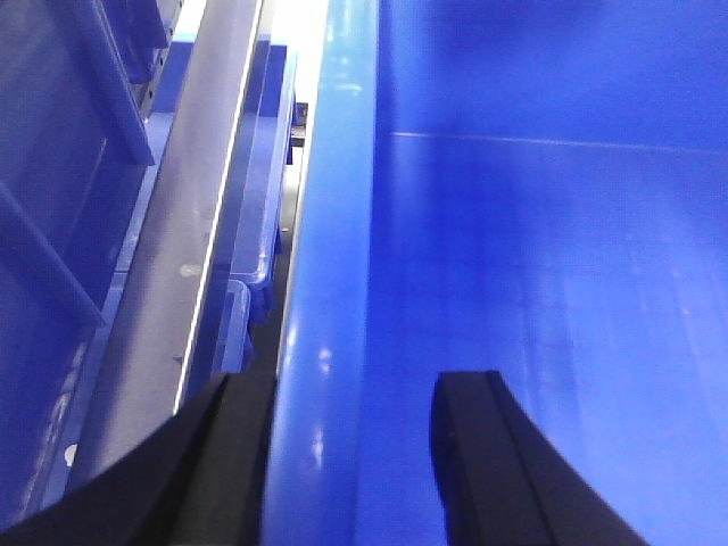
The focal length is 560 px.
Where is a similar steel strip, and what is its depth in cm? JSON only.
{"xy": [206, 228], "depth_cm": 29.2}
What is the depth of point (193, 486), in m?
0.08
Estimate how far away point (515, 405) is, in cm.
9.8
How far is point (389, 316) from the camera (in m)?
0.29
